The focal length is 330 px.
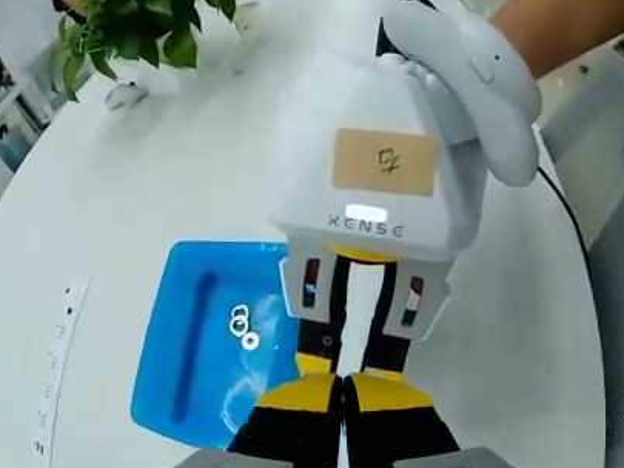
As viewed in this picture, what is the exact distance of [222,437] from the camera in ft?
0.695

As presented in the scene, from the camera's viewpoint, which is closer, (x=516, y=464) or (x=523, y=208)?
(x=516, y=464)

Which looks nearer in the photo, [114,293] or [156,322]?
[156,322]

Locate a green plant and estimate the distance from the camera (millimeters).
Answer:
(142, 3), 335 millimeters

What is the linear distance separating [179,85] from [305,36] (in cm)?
28.1

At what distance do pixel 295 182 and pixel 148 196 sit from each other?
0.390m

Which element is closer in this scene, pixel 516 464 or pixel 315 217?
pixel 315 217

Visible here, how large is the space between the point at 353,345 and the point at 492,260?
14.9 cm

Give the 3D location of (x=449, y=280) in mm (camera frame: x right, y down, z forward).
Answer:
(120, 42, 268)

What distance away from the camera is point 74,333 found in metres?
0.310

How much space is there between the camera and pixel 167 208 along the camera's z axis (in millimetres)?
385

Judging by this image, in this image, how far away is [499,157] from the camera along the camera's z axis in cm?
7.4

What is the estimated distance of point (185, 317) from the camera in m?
0.283

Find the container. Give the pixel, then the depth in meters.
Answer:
[188,367], 0.266 meters

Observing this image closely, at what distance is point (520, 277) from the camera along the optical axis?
0.826ft

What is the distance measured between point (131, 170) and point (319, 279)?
1.400ft

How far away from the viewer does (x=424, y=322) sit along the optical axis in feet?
0.499

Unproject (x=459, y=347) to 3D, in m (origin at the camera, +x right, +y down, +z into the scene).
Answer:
(0.119, 0.094, 0.234)

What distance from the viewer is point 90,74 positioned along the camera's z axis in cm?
83.2
